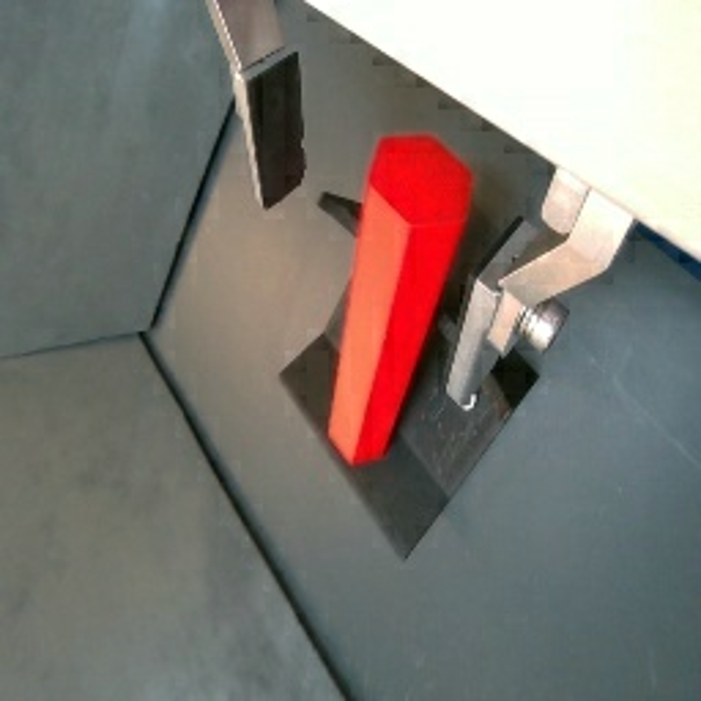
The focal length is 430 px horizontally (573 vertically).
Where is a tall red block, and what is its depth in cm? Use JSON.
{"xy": [417, 193], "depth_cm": 14.9}
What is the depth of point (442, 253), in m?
0.154
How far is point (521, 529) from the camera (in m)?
0.249
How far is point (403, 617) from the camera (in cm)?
29.5
